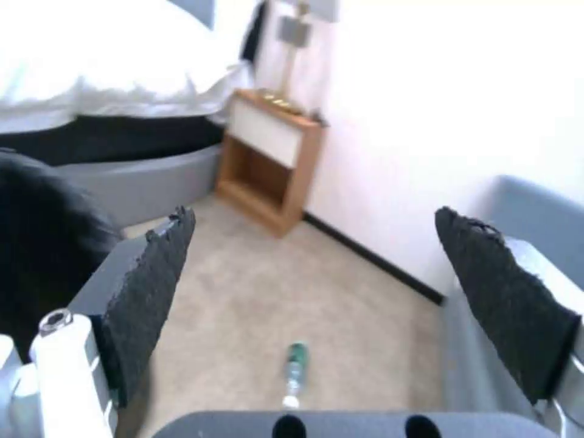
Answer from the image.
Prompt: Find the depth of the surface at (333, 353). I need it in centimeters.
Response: 99.6 centimeters

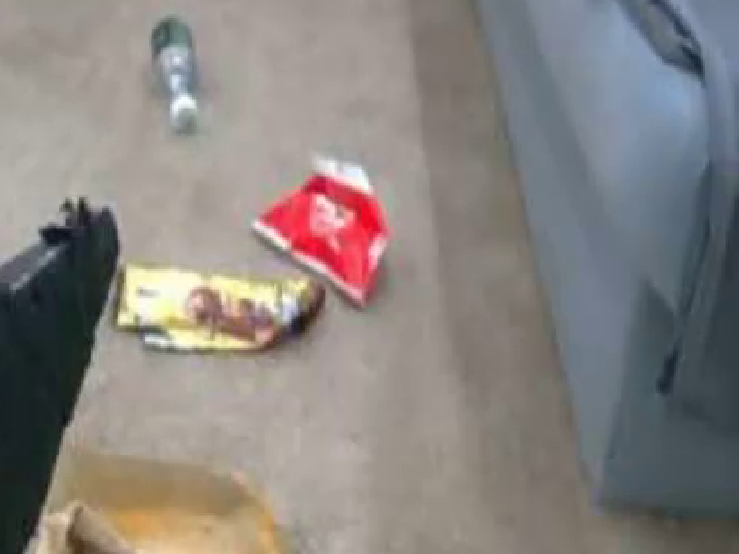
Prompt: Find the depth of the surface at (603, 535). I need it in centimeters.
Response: 72.9 centimeters

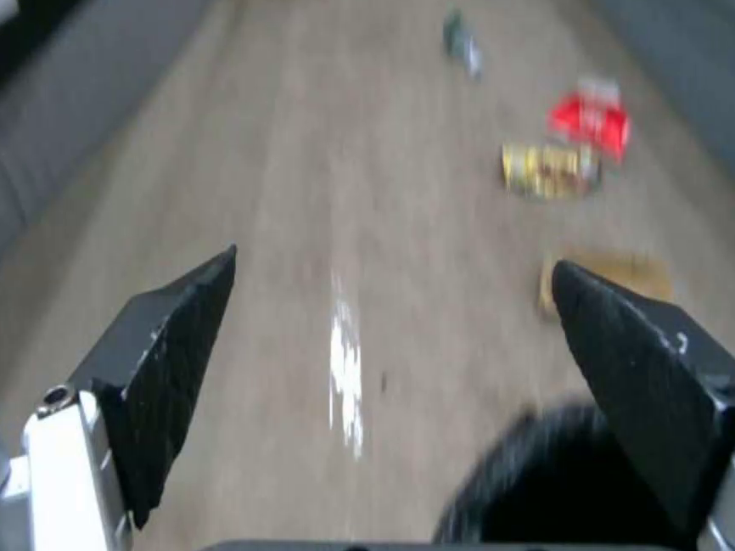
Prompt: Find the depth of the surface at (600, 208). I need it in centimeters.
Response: 75.8 centimeters

